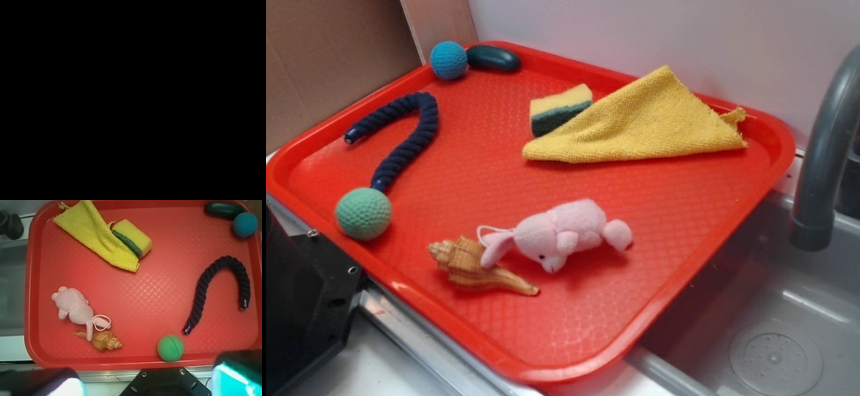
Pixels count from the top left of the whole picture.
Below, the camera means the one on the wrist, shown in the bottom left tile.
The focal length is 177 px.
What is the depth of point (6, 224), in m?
0.27
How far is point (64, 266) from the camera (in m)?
0.30
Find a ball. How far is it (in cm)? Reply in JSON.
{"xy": [170, 347], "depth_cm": 26.7}
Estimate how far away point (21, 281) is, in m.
0.30
